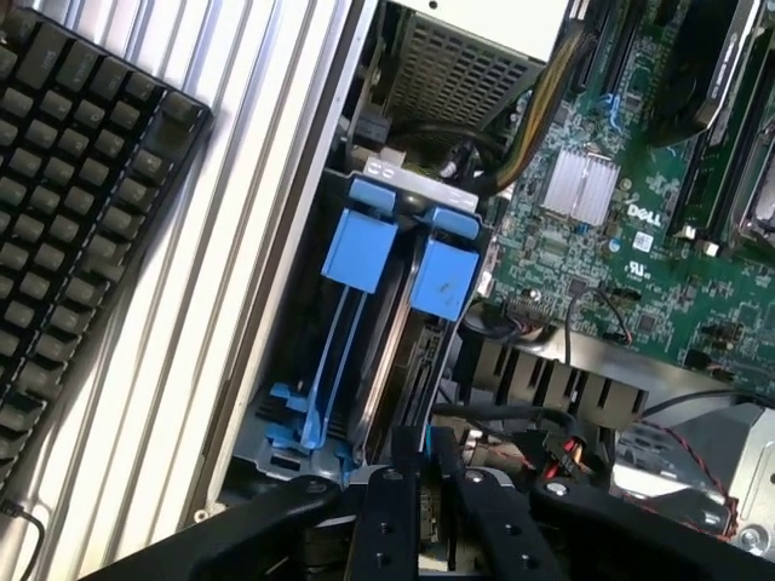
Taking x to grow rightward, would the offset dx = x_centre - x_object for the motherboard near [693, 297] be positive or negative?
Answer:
negative
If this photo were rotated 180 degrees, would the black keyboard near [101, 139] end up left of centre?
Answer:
no
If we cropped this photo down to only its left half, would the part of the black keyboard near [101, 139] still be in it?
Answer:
yes
